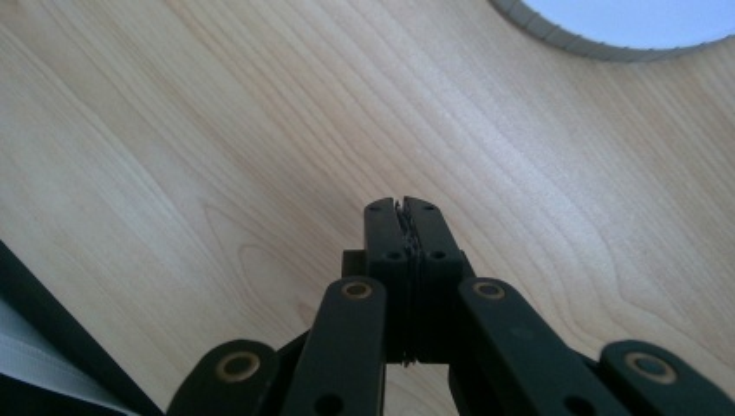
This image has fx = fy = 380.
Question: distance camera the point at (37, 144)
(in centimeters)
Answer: 19.9 cm.

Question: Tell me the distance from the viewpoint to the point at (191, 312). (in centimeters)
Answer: 20.0 cm.

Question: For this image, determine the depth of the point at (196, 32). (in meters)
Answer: 0.186 m.

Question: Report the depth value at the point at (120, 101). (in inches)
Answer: 7.6 in.

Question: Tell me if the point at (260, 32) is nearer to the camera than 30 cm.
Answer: Yep.

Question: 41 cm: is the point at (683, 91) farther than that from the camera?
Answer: Nope.

